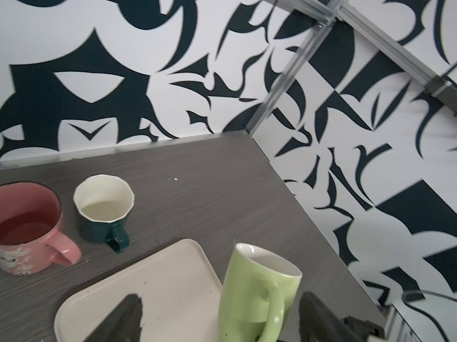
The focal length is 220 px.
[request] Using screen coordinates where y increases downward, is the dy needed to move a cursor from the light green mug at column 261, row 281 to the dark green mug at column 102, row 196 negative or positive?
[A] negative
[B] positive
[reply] A
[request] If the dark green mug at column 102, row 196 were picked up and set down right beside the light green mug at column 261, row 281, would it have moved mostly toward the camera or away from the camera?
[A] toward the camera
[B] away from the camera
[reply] A
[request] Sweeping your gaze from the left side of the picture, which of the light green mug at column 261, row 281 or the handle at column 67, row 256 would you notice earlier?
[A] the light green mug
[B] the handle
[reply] B
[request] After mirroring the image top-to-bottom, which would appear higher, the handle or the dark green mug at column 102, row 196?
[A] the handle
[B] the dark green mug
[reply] A
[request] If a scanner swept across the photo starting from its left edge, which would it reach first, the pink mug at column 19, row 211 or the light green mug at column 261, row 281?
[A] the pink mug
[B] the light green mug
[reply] A
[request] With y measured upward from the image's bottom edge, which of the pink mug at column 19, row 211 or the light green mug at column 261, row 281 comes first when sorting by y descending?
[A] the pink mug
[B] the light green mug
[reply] A
